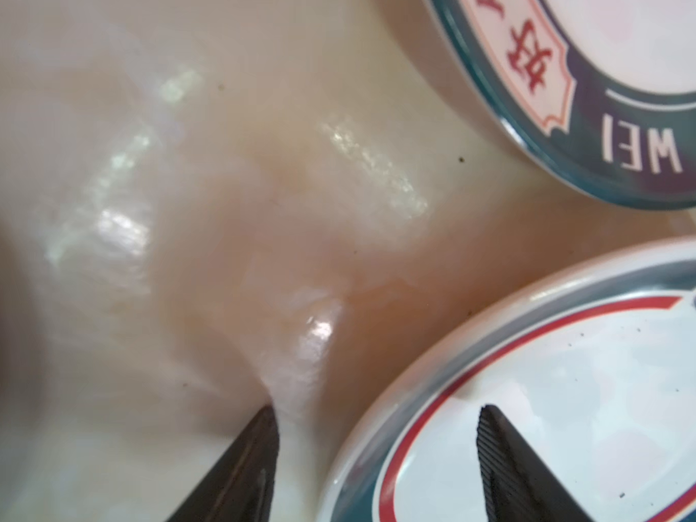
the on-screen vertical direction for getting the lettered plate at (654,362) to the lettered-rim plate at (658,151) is up
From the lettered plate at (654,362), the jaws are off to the left as seen in the photo.
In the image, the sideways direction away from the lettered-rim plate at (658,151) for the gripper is left.
